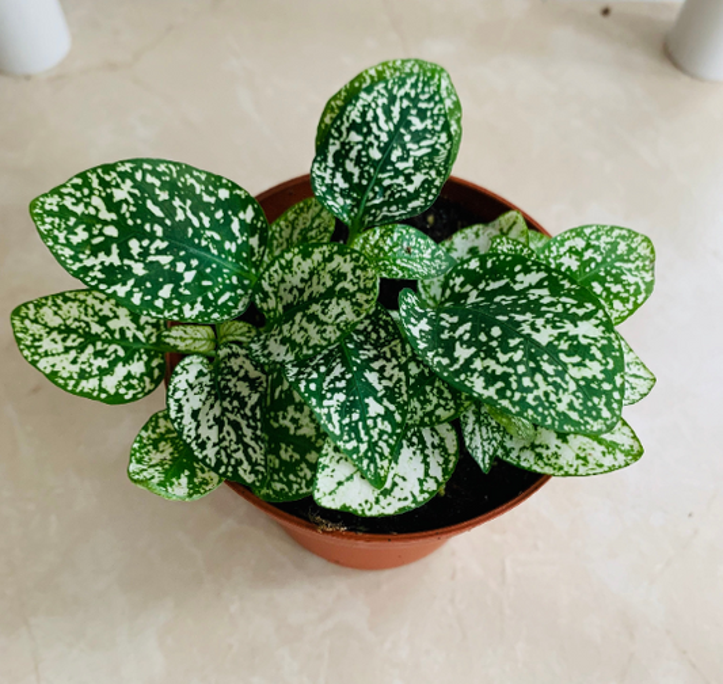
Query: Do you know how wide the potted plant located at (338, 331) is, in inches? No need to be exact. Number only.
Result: 6
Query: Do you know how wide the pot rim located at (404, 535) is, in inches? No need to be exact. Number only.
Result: 4
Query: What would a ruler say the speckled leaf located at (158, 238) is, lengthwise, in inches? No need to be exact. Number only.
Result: 2
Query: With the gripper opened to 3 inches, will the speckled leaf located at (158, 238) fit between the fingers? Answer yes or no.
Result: yes
